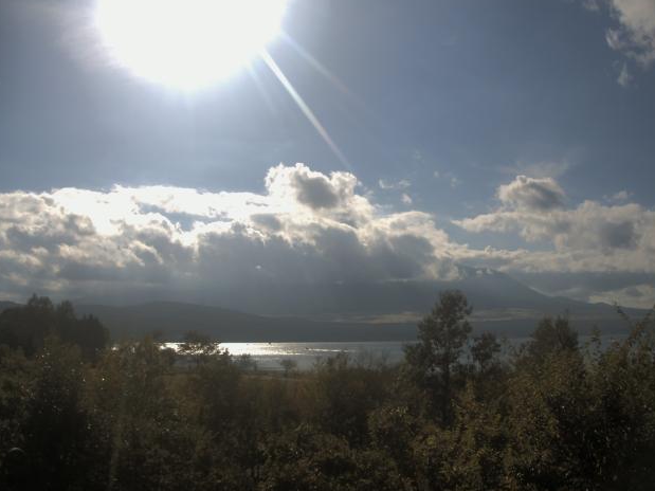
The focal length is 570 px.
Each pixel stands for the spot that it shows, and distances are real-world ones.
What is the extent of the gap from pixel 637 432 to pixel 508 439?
13.8 feet

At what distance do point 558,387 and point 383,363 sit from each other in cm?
4298

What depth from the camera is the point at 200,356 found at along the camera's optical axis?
44.6m

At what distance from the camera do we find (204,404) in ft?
130

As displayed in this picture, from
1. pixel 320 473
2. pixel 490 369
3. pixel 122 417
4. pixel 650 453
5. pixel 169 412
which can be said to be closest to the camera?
pixel 650 453

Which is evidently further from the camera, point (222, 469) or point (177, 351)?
point (177, 351)

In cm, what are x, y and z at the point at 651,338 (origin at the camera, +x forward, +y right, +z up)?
(1248, 708, -203)

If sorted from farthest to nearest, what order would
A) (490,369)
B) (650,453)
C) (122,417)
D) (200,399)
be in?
(490,369)
(200,399)
(122,417)
(650,453)

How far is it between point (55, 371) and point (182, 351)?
2655 centimetres

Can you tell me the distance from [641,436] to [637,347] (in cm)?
257

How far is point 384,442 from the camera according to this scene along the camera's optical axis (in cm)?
1947

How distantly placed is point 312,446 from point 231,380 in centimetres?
2353

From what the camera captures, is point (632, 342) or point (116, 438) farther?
point (116, 438)

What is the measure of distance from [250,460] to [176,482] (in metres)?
13.8

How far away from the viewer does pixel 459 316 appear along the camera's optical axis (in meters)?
46.2

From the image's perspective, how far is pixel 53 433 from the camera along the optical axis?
17631 millimetres

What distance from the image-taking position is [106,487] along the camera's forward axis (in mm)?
16508

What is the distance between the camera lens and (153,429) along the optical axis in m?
18.7

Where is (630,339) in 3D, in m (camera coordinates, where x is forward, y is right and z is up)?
(12.65, 6.71, -2.08)

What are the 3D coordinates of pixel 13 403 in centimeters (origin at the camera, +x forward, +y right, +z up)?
(1969, -1076, -543)

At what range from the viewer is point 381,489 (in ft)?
51.7

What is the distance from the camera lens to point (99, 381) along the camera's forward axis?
25564mm

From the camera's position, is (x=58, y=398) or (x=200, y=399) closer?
(x=58, y=398)
